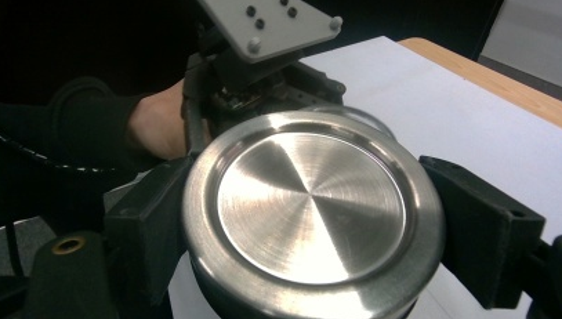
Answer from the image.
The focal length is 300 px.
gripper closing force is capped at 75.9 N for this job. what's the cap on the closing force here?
the closing force is capped at 75.9 N.

I'd like to know the distance between the spot at (396, 182) and the round metal lid at (309, 213). Roughly is fine.
1 in.

Estimate depth: the round metal lid at (309, 213). Roughly is fine.
3 in.

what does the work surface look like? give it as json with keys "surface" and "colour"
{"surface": "flat tabletop or sheet", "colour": "white"}

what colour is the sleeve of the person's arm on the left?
black or very dark

Which has the larger distance to the camera, the spot at (410, 40) or the spot at (470, 40)?
The spot at (470, 40).

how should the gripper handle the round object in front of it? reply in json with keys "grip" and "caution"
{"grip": "close the jaws evenly on opposite sides", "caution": "the smooth metal could slip, so hold it firmly and keep it level"}

